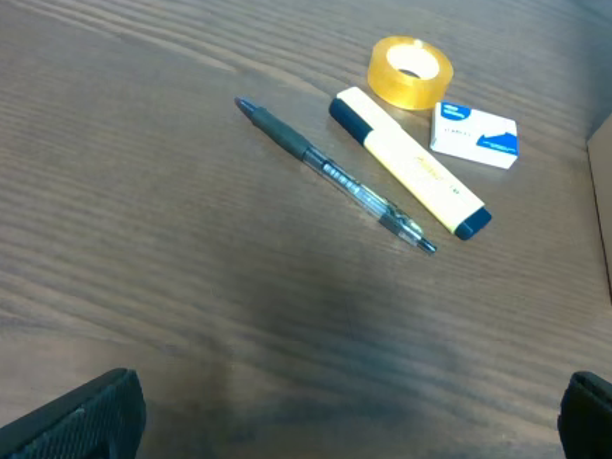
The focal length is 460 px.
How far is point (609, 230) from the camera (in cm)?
27.2
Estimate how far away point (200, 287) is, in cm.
20.7
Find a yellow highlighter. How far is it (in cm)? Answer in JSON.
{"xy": [452, 204], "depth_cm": 24.8}
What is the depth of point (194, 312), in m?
0.200
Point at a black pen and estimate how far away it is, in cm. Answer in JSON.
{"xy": [291, 141], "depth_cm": 25.5}
